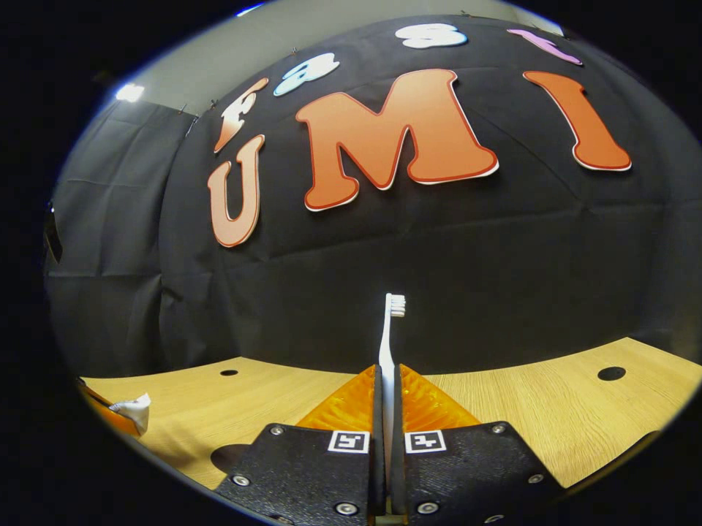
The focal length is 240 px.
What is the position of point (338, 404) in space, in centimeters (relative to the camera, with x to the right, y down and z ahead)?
(-0.9, 7.7, 9.4)

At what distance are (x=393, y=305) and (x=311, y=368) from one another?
37.6cm

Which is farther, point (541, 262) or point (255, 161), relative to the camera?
point (255, 161)

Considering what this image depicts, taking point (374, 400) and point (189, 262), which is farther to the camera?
point (189, 262)

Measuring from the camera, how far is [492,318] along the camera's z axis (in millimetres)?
285

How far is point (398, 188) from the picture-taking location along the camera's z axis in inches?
12.51

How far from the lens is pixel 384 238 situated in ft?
1.116

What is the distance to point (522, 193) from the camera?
9.47 inches

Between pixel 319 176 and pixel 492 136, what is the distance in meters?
0.282

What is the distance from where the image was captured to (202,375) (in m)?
0.417

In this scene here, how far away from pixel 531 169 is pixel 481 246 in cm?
15.3

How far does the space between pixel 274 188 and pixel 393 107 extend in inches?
10.75

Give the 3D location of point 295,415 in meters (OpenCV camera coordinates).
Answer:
(-0.092, 0.249, 0.267)

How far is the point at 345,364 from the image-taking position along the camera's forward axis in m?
0.414

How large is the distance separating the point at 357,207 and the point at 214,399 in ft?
1.516

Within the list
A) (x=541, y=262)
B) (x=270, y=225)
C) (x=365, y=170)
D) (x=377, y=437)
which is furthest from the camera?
(x=270, y=225)

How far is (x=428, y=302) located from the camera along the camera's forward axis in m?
0.326

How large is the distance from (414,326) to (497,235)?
0.651 feet

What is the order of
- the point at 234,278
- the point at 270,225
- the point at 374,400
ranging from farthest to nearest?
the point at 234,278 → the point at 270,225 → the point at 374,400

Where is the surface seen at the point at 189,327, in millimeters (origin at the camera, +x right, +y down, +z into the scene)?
(-437, 185, 490)

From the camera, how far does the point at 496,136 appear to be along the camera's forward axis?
23.9 centimetres

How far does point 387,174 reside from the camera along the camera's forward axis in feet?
1.046

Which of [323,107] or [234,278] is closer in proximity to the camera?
[323,107]
